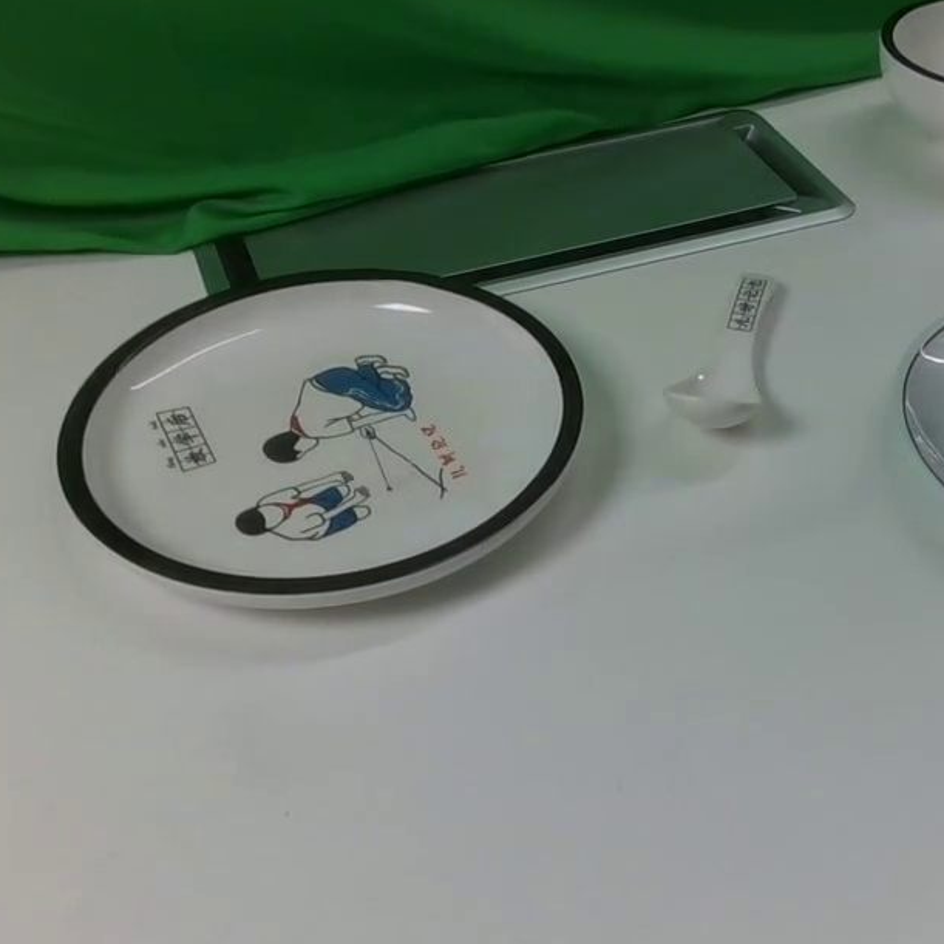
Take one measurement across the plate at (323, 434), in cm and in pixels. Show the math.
Real size: about 18.7 cm
Edge pixels: (59, 477), (583, 402)
Size in pixels = sqrt((583 - 59)^2 + (477 - 402)^2) = 529 px
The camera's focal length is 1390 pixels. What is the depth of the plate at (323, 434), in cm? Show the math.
Distance from the camera = focal length * real size / size in pixels = 1390 * 18.7 / 529 = 49.1 cm
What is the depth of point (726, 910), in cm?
38.5
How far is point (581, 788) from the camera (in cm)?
41.6
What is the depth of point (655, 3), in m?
0.707
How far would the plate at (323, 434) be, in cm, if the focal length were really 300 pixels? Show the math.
Distance from the camera = focal length * real size / size in pixels = 300 * 18.7 / 529 = 10.6 cm
